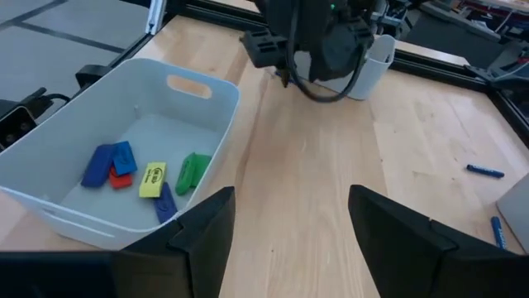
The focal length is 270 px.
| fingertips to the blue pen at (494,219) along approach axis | 193 mm. |
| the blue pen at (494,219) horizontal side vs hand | Right. |
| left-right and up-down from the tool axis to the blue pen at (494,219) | Right 286 mm, down 149 mm. |
